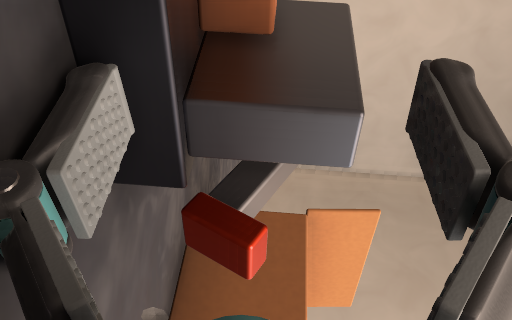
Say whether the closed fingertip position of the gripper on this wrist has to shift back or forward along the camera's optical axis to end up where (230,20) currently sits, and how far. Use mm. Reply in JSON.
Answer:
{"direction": "forward", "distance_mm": 35}

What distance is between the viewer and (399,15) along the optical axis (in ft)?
11.30

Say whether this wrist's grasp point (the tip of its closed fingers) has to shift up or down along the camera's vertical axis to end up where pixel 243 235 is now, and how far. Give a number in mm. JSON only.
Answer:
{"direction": "down", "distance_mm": 42}

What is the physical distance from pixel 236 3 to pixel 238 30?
0.41 inches

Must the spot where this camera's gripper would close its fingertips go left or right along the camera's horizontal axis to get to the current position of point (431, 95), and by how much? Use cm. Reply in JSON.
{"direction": "right", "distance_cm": 4.2}

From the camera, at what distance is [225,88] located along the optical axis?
15.8 centimetres

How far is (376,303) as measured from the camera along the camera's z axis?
356.5 cm

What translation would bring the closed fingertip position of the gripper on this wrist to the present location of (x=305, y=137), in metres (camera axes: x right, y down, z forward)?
(0.014, 0.008, 0.024)

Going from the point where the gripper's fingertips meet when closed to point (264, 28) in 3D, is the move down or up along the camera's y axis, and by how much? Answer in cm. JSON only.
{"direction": "up", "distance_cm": 3.3}

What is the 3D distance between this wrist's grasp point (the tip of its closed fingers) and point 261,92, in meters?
0.02

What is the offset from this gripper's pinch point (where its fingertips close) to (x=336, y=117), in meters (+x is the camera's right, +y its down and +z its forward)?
(0.023, 0.002, 0.017)

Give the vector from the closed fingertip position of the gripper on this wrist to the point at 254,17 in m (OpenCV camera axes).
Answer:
(-0.004, -0.036, 0.034)

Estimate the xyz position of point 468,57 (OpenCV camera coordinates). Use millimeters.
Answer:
(1645, -793, 3633)

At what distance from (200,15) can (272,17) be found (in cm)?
2.6

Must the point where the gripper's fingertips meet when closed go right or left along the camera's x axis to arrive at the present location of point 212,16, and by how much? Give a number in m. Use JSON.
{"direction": "left", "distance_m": 0.019}

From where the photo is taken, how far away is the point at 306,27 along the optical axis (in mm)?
190

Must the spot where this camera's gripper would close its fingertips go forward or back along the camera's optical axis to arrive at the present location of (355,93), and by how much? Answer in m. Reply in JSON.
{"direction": "forward", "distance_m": 0.022}

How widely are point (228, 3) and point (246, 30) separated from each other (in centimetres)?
1.2

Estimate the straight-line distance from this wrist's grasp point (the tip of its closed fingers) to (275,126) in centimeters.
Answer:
2.2

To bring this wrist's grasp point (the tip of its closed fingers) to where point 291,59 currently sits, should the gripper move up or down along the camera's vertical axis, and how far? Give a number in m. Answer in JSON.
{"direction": "up", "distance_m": 0.021}
